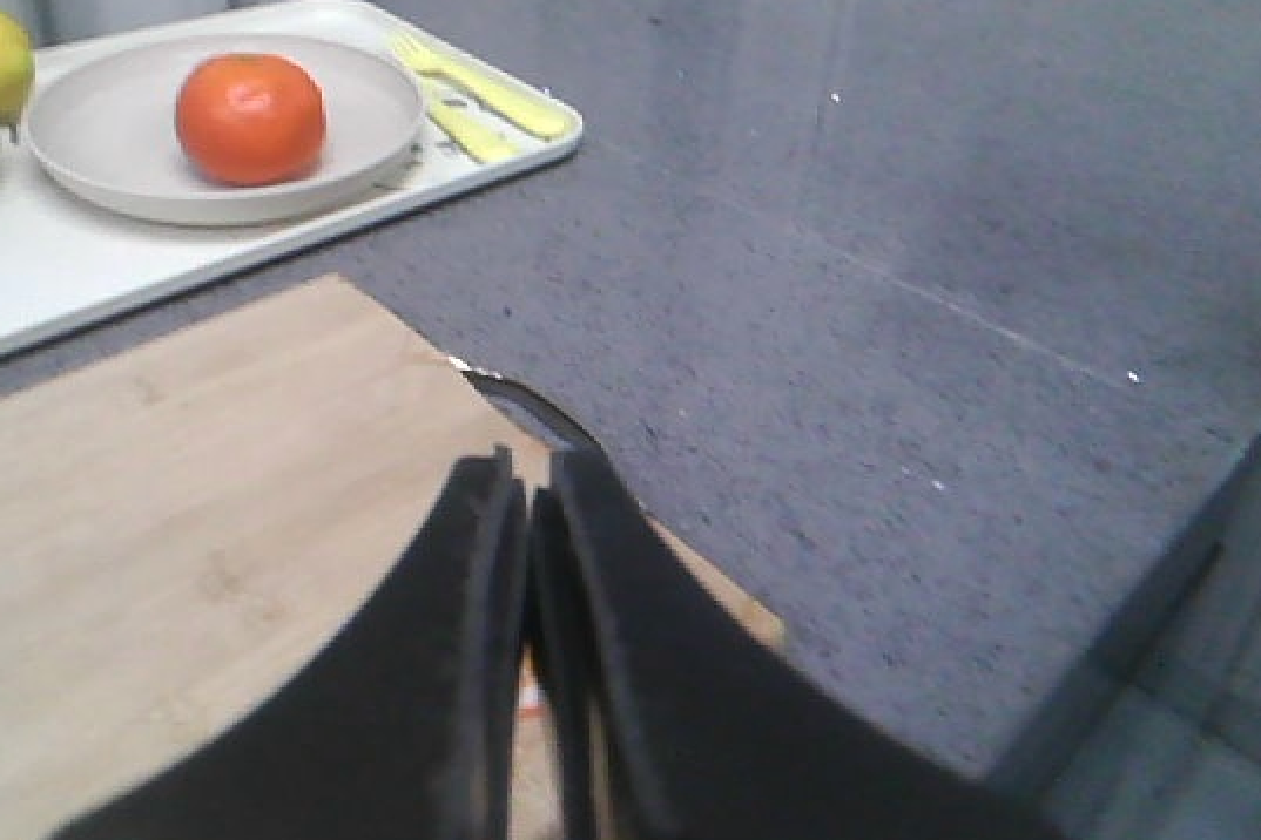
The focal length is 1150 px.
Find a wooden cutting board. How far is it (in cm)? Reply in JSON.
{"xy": [48, 587], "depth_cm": 33.8}
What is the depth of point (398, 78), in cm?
64.6
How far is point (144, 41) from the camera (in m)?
0.719
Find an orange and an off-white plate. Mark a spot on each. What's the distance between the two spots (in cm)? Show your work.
Orange: at (252, 130), depth ≈ 53.6 cm
Off-white plate: at (99, 125), depth ≈ 62.5 cm
Offset in the image plane ≈ 10.4 cm
Depth offset = 62.5 - 53.6 = 8.9 cm
Distance = sqrt(offset in the image plane^2 + depth offset^2) = sqrt(10.4^2 + 8.9^2) = 13.7 cm
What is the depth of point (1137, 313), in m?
0.514
